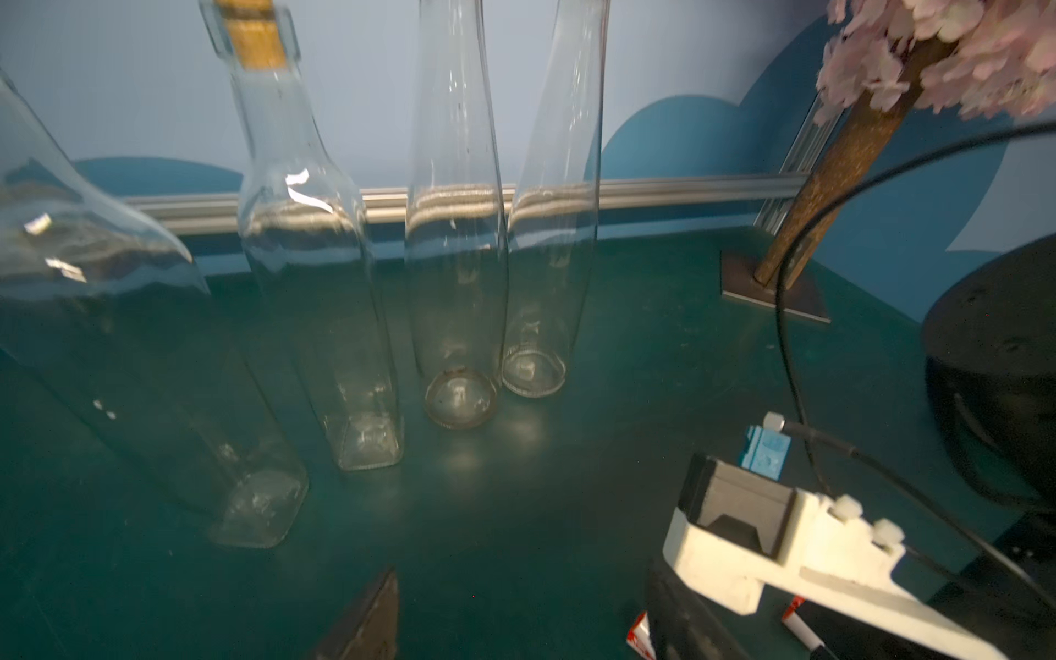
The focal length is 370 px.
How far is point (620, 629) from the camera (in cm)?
23.4
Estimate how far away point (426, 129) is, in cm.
19.3
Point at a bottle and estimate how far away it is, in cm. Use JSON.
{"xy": [302, 212], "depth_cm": 16.5}
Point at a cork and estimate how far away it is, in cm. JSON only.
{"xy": [251, 23], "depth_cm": 13.6}
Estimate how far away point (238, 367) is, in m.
0.20
